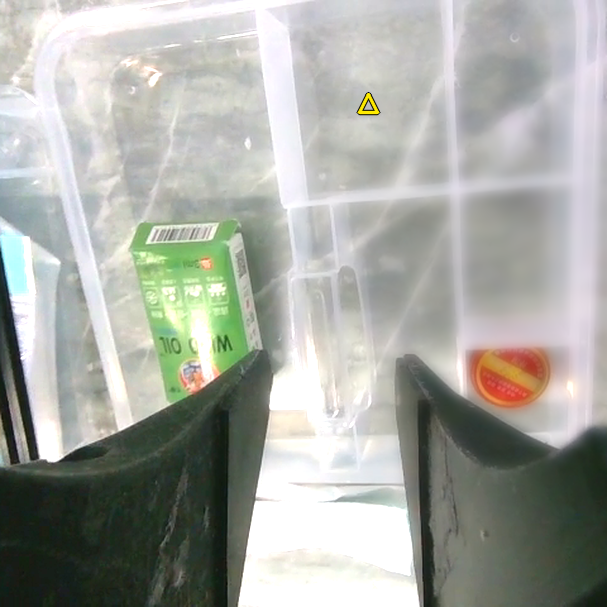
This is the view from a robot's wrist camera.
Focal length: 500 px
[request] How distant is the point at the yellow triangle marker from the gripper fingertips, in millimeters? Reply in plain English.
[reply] Roughly 79 millimeters.
